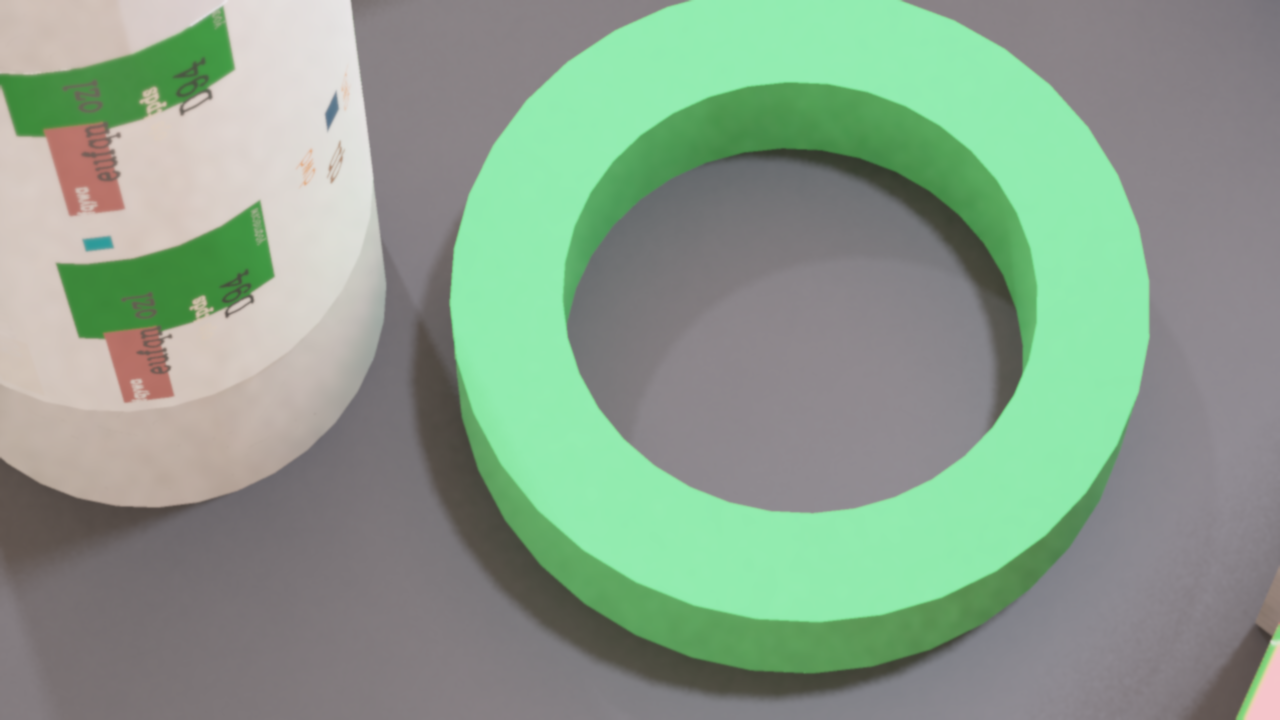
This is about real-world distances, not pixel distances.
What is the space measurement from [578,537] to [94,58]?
0.142 m

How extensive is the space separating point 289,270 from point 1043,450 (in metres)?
0.123

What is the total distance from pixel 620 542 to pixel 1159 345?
4.03 inches

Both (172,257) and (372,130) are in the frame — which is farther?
(372,130)

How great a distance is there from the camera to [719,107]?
25.42 inches

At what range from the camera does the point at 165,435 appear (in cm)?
61.1

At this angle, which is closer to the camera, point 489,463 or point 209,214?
point 209,214

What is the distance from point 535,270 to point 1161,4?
126 mm

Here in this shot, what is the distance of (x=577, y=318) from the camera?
651 mm

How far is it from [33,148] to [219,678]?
133mm

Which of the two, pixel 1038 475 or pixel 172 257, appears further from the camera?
pixel 1038 475

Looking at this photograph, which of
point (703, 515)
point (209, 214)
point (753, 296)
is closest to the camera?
point (209, 214)

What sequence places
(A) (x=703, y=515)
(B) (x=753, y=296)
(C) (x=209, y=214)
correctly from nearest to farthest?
(C) (x=209, y=214), (A) (x=703, y=515), (B) (x=753, y=296)

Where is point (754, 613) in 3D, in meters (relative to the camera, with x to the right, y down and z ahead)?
(0.018, 0.039, 0.605)

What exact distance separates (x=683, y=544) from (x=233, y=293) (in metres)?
0.084

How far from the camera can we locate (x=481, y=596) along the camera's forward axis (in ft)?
2.072

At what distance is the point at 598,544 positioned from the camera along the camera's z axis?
23.99 inches

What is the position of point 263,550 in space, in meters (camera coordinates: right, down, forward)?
(-0.061, 0.031, 0.634)

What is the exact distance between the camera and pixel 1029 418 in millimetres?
618

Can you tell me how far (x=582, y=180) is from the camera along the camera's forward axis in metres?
0.635

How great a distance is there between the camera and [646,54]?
2.113 ft

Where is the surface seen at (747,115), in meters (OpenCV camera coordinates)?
(0.018, -0.041, 0.651)

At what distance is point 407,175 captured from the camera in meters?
0.662
